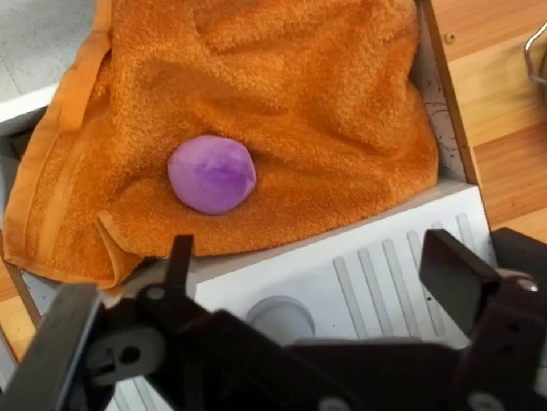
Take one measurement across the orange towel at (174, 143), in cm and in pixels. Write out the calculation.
Actual size ≈ 28.9 cm
Edge pixels: (29, 143), (435, 143)
Apparent size = 435 - 29 = 406 px
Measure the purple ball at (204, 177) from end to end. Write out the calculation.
Actual size ≈ 6.1 cm
Edge pixels: (174, 192), (249, 155)
Apparent size = √((249 - 174)² + (192 - 155)²) = 84 px
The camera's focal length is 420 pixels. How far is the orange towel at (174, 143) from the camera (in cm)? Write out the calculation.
Distance from the camera = focal length · actual size / apparent size = 420 · 28.9 / 406 = 29.9 cm
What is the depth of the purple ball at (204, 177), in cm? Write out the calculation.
Distance from the camera = focal length · actual size / apparent size = 420 · 6.1 / 84 = 30.5 cm
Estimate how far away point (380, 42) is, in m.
0.267
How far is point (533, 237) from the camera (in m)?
0.287
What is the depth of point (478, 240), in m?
0.286
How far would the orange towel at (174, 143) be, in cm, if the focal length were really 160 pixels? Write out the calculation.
Distance from the camera = focal length · actual size / apparent size = 160 · 28.9 / 406 = 11.4 cm
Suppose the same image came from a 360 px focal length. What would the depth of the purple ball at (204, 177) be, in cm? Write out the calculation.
Distance from the camera = focal length · actual size / apparent size = 360 · 6.1 / 84 = 26.1 cm
